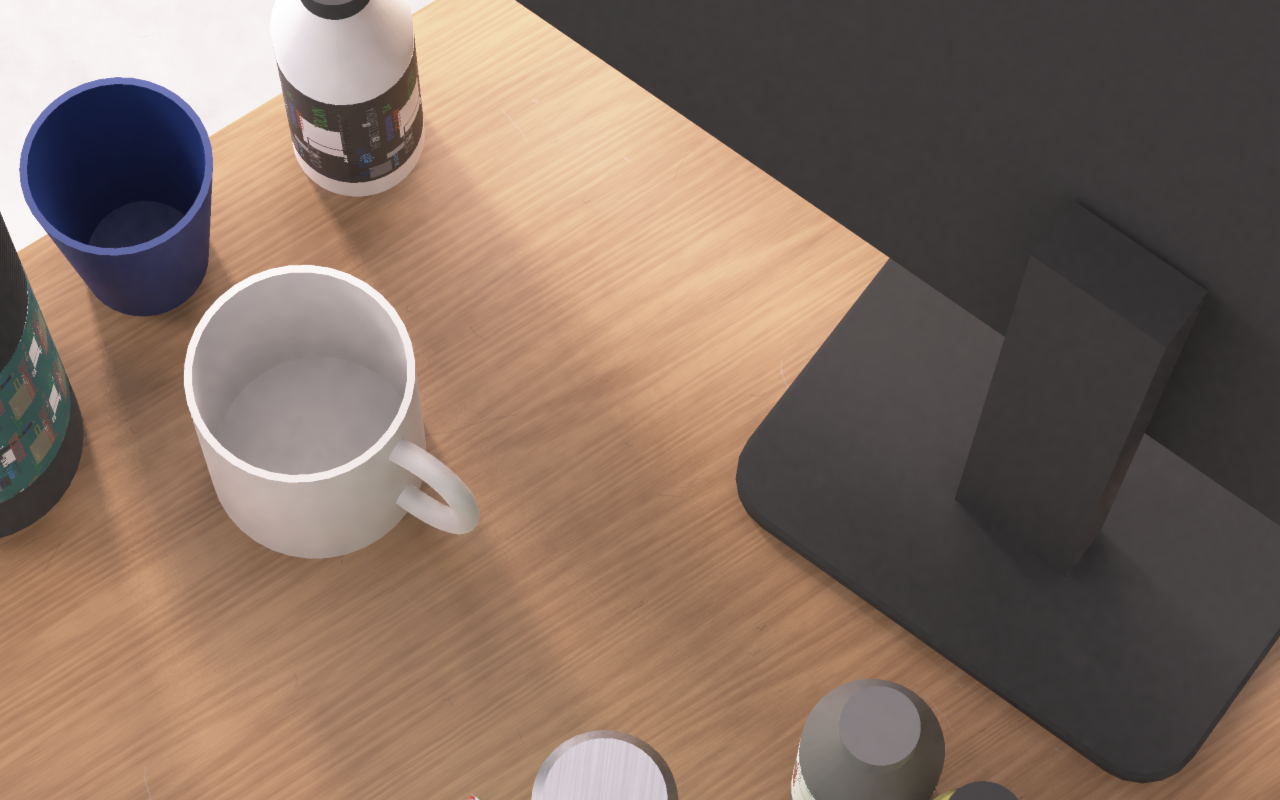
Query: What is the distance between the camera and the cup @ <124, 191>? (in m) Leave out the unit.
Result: 1.51
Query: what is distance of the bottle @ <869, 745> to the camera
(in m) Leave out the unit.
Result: 1.33
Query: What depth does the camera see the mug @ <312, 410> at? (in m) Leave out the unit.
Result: 1.49
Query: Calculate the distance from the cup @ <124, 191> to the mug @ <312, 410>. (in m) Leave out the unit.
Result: 0.12
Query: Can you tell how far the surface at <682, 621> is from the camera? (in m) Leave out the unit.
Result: 1.46
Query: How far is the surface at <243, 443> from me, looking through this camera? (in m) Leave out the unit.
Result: 1.48
